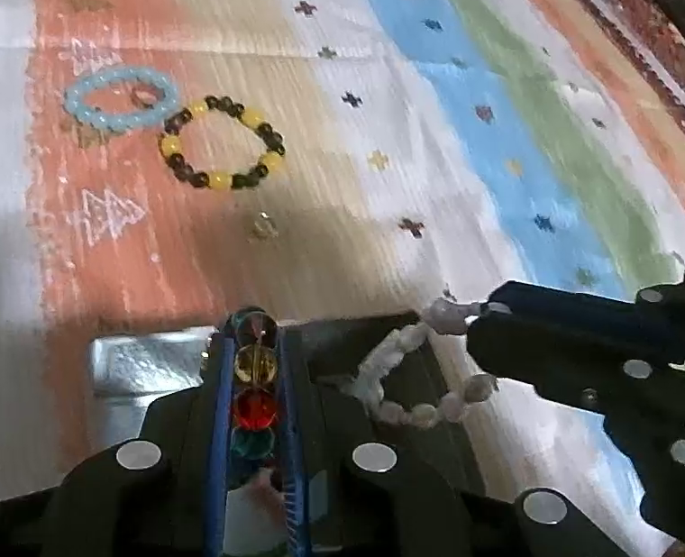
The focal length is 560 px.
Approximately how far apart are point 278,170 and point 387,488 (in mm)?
290

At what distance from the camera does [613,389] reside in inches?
4.59

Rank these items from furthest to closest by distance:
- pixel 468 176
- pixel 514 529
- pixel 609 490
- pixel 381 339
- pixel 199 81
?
1. pixel 468 176
2. pixel 199 81
3. pixel 609 490
4. pixel 381 339
5. pixel 514 529

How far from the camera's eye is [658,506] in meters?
0.092

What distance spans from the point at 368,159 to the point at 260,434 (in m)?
0.296

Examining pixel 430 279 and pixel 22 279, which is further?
pixel 430 279

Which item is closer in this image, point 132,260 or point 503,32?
point 132,260

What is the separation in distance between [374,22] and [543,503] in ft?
1.627

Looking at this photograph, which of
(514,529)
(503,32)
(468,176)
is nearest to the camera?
(514,529)

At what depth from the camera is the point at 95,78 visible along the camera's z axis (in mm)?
320

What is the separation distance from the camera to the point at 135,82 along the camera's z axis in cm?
33.5

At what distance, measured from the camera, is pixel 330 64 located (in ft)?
1.391

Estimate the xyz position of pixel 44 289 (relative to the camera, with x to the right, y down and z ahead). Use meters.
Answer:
(-0.143, 0.008, 0.241)

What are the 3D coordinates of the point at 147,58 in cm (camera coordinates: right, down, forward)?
(-13.6, -15.5, 35.2)

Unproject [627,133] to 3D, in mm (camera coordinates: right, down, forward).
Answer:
(356, -164, 600)

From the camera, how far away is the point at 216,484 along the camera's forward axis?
79 millimetres

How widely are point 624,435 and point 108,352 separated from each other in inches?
6.20

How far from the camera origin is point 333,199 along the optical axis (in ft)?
1.151

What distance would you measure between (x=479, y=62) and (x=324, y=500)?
1.751 ft

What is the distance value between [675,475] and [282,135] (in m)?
0.323

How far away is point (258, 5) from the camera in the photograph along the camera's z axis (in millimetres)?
434

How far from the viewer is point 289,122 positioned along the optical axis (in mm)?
373
